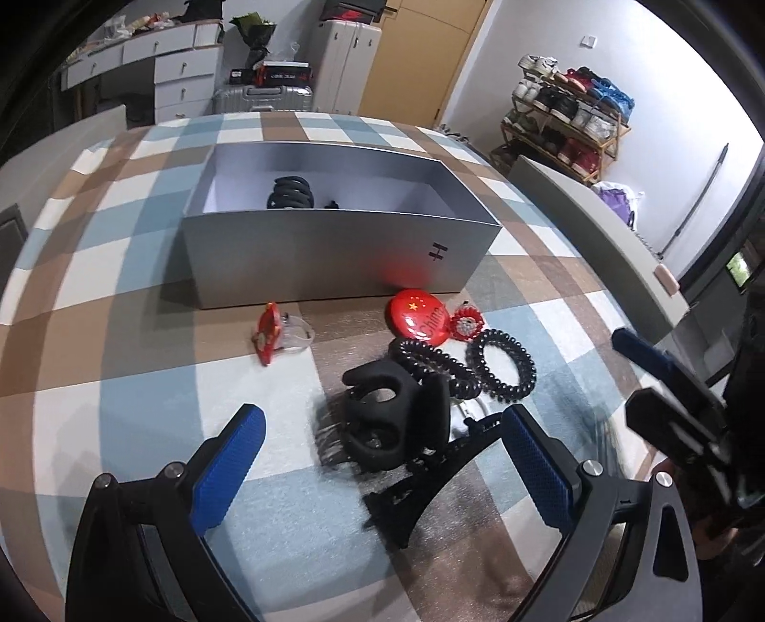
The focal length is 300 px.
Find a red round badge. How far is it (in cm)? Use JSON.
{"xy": [421, 323], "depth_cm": 18.0}
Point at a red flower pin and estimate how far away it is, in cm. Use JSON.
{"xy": [466, 326], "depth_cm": 18.4}
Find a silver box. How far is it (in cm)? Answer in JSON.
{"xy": [335, 259], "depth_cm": 15.3}
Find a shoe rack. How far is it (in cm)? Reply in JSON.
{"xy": [569, 120], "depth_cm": 96.2}
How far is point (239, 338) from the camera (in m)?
0.15
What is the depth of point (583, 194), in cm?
47.1
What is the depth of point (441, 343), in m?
0.18
